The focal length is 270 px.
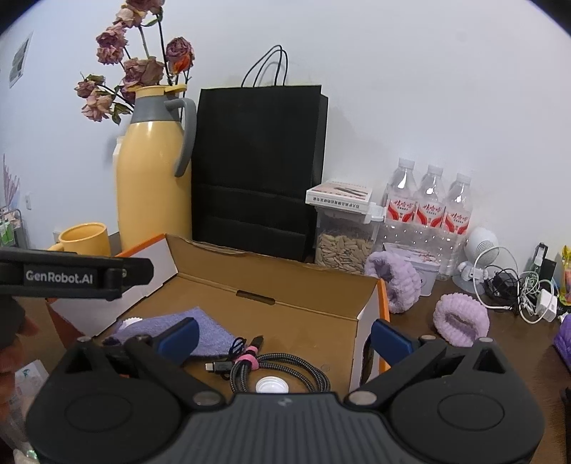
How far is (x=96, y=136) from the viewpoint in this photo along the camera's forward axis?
0.658m

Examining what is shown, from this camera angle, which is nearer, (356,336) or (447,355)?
(447,355)

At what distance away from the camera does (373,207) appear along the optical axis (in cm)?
42.9

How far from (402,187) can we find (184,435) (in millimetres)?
511

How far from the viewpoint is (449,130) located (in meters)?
0.418

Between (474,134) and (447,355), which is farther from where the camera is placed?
(474,134)

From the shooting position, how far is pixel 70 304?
21.6 cm

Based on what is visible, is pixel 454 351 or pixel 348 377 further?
pixel 348 377

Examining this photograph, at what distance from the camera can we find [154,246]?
1.178ft

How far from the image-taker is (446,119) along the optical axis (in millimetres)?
411

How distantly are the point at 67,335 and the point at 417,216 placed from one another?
55.9 centimetres

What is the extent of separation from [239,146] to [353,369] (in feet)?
1.344

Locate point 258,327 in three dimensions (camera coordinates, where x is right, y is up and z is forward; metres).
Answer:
(-0.034, -0.087, 0.319)

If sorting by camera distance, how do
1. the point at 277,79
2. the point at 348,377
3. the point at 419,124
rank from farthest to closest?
the point at 277,79
the point at 419,124
the point at 348,377

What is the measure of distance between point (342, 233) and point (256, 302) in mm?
185

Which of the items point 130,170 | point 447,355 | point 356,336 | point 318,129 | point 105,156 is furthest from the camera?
point 105,156

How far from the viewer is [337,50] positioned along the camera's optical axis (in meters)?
0.418

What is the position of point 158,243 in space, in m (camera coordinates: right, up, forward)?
(-0.192, 0.020, 0.366)

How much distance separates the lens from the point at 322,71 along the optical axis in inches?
17.55

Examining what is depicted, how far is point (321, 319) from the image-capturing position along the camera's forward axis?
34.2cm

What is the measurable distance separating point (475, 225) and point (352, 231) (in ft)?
1.005

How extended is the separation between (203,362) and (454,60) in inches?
26.95

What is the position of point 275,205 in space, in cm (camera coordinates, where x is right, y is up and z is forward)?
(-2.0, 9.3, 46.5)
